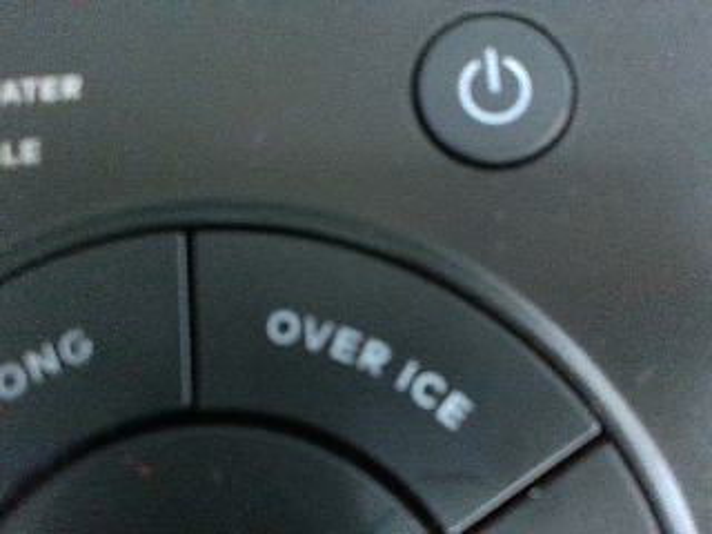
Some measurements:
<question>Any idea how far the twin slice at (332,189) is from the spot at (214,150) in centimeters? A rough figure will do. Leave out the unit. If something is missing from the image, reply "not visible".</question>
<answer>not visible</answer>
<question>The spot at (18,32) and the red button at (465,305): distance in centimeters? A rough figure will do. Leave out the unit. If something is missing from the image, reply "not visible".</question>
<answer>not visible</answer>
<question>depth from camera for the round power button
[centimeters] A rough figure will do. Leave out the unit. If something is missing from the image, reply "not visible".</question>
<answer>5</answer>
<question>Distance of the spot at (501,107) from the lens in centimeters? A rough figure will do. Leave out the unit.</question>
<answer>5</answer>
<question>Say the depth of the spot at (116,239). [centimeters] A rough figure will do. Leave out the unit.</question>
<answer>5</answer>
